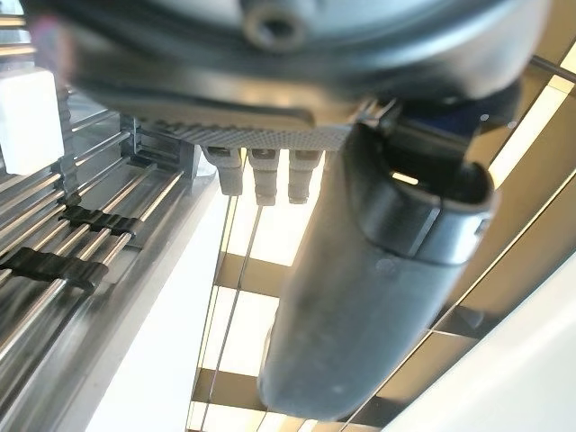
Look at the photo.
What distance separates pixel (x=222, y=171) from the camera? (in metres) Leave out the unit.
0.139
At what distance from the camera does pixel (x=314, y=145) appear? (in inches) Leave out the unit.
3.7
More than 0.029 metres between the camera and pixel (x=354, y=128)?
Yes.
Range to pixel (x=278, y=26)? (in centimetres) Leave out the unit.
4.0
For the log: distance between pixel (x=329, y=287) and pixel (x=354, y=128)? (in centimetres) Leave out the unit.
3.2
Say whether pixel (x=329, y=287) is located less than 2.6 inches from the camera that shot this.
Yes.
